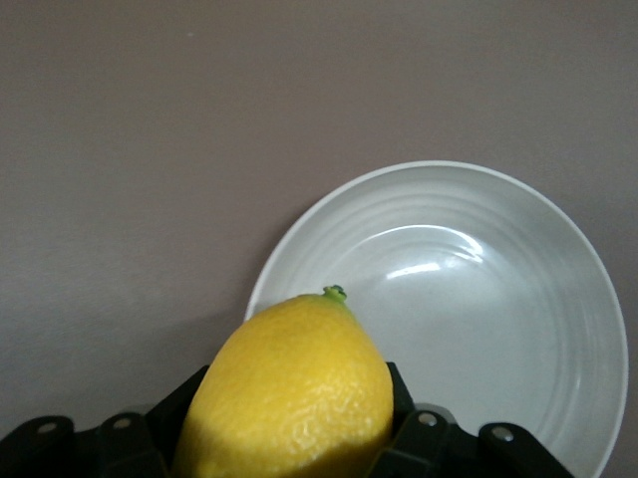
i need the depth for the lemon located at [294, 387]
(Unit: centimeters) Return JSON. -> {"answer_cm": 10.5}
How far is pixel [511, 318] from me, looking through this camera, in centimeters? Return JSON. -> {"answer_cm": 21.4}
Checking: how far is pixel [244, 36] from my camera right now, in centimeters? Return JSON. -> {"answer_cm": 21.6}
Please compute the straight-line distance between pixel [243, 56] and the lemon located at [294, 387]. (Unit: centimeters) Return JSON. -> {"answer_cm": 18.5}
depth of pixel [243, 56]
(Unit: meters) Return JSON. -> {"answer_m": 0.215}
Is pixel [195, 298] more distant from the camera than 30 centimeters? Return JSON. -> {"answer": false}
